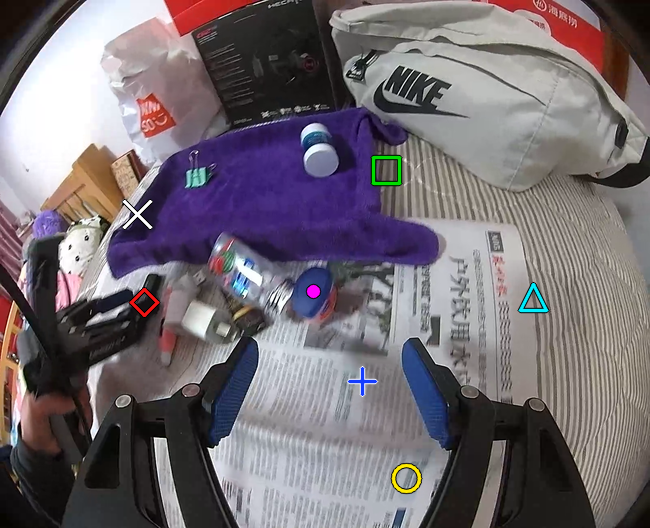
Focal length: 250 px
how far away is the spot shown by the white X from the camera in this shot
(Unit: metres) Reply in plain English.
From the viewpoint of this photo, the spot shown by the white X is 0.272 meters away.
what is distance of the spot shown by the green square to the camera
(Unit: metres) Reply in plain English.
The z-distance from the camera to the spot shown by the green square is 0.257 meters.
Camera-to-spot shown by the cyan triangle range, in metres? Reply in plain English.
The spot shown by the cyan triangle appears at a camera distance of 0.155 meters.
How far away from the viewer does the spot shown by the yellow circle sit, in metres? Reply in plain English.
From the viewpoint of this photo, the spot shown by the yellow circle is 0.111 meters away.
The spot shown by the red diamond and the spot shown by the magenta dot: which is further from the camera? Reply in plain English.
Of the spot shown by the red diamond and the spot shown by the magenta dot, the one farther from the camera is the spot shown by the red diamond.
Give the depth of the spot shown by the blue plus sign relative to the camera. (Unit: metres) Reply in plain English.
From the lens, the spot shown by the blue plus sign is about 0.154 meters away.
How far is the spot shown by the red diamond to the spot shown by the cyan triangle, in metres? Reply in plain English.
The distance from the spot shown by the red diamond to the spot shown by the cyan triangle is 0.360 meters.
